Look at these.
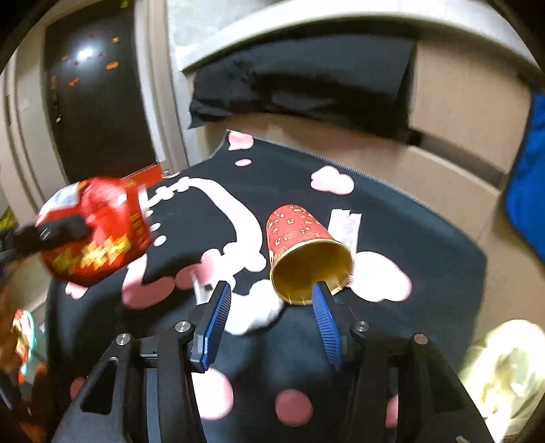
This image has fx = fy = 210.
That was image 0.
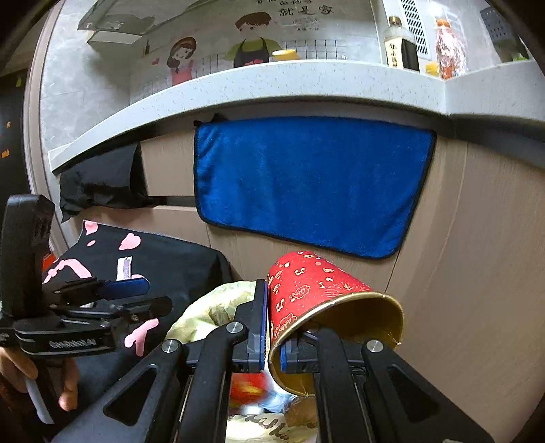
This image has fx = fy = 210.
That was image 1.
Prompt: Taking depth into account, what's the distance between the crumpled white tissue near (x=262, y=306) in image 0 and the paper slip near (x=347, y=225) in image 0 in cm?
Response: Straight line: 14.9 cm.

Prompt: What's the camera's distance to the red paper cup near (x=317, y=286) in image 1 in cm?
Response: The camera is 8.9 cm from the red paper cup near (x=317, y=286) in image 1.

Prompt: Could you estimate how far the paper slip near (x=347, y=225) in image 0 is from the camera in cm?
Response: Somewhere near 24.6 cm.

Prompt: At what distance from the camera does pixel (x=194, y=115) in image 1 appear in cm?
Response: Depth: 31.2 cm.

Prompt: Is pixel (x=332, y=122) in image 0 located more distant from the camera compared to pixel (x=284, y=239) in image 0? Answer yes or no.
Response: Yes.

